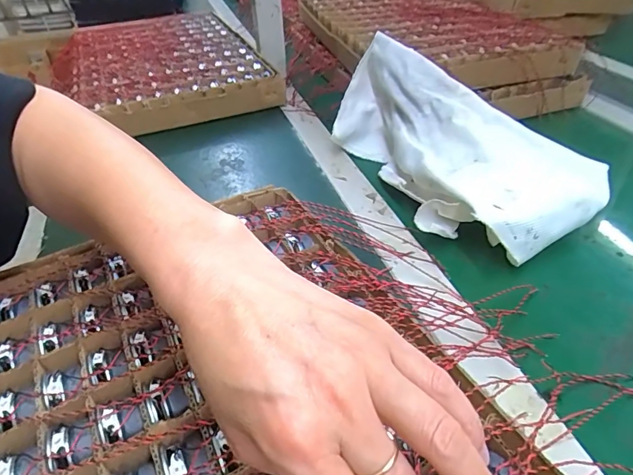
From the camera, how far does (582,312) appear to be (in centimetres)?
33.4

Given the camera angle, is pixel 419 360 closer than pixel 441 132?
Yes

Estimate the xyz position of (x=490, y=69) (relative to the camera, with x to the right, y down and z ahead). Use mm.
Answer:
(216, -209, 539)

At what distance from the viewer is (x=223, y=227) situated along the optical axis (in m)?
0.206

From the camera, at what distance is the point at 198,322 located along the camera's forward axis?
0.603 ft

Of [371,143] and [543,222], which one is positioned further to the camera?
[371,143]

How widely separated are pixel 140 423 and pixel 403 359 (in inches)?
6.17

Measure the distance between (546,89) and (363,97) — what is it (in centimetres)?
24.8

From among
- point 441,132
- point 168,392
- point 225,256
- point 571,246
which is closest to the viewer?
point 225,256

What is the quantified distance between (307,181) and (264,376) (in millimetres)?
372

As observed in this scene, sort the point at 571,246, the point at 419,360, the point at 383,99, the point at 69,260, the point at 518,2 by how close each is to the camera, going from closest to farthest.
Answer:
the point at 419,360
the point at 69,260
the point at 571,246
the point at 383,99
the point at 518,2

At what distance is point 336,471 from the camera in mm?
150

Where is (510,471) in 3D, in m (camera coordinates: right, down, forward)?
(0.093, 0.112, 0.208)

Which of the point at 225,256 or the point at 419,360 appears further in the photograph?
the point at 225,256

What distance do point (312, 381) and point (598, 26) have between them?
0.916 m

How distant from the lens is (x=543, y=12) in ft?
2.392

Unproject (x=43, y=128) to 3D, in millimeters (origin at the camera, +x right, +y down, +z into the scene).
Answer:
(-167, -67, 266)

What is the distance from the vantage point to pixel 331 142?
543 millimetres

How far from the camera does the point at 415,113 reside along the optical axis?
0.471 metres

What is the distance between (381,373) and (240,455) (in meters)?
0.068

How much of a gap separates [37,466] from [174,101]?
48.7 cm

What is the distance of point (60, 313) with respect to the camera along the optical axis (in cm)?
30.3

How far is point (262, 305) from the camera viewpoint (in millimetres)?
183
